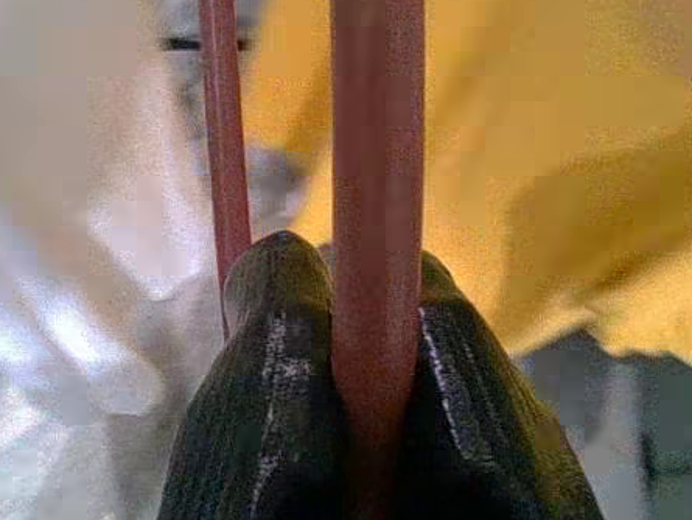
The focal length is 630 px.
Now determine: the spot at (579, 486) or the spot at (38, 416), which is farther from the camera?
a: the spot at (579, 486) b: the spot at (38, 416)
b
Is the spot at (17, 480) less than 30 cm from the camera?
a: No b: Yes
a
Taking depth into account, what's the distance between the spot at (405, 27) and the spot at (38, 416)?
a: 74.5 cm b: 51.3 cm
a
Let me know the depth of the spot at (305, 366).
a: 12.7 cm b: 6.2 cm c: 25.7 cm d: 52.2 cm
b
